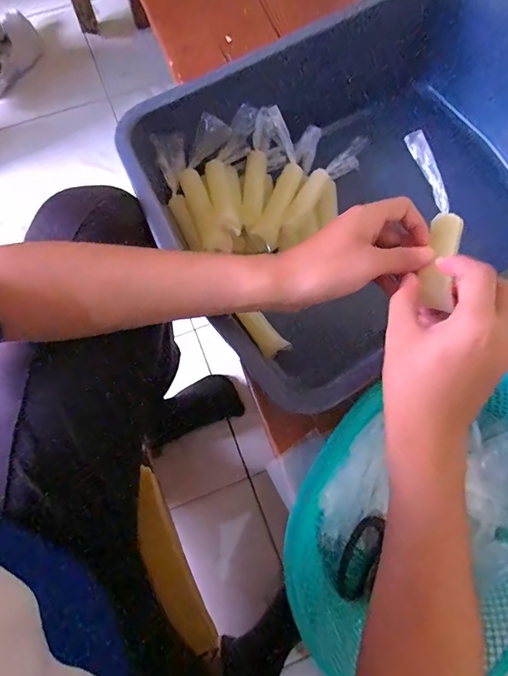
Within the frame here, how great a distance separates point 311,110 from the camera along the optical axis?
49.9 cm

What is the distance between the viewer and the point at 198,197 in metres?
0.490

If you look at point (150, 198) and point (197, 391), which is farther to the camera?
point (197, 391)

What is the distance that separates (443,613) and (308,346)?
0.285 metres

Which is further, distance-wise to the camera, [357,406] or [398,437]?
[357,406]

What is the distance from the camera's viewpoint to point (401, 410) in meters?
0.257

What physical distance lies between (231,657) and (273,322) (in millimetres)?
560

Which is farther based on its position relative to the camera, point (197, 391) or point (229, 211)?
point (197, 391)

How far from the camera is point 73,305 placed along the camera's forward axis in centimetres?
30.2

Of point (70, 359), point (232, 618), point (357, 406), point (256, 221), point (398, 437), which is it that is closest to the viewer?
point (398, 437)

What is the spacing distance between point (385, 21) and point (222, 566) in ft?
2.728

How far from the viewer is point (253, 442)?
759mm

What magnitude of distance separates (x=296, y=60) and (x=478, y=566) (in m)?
0.567

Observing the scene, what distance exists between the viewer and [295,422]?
0.482 meters

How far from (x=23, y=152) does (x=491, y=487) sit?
1.107 metres

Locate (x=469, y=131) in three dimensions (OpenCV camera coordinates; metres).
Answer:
(0.280, -0.269, 0.527)

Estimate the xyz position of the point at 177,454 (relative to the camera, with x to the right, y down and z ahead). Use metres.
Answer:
(-0.142, 0.216, 0.749)

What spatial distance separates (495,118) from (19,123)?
97.5 centimetres

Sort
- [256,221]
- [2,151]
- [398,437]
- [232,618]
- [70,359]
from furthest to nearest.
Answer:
[2,151], [232,618], [256,221], [70,359], [398,437]

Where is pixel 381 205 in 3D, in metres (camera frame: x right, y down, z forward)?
(0.097, -0.101, 0.308)

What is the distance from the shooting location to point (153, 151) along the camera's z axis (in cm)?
46.5

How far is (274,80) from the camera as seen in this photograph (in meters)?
0.458

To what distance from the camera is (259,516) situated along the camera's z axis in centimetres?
73.5
